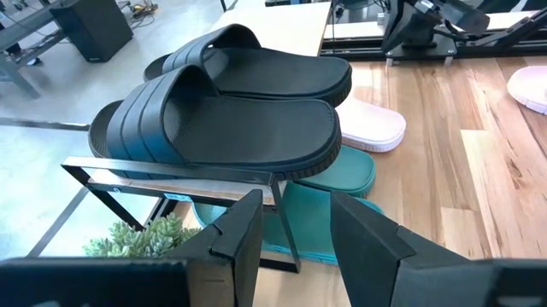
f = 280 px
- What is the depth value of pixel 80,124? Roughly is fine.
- 248 cm.
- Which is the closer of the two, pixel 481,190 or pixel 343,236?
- Pixel 343,236.
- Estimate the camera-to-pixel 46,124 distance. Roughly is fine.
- 263 cm.
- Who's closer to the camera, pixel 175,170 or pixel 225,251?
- Pixel 225,251.
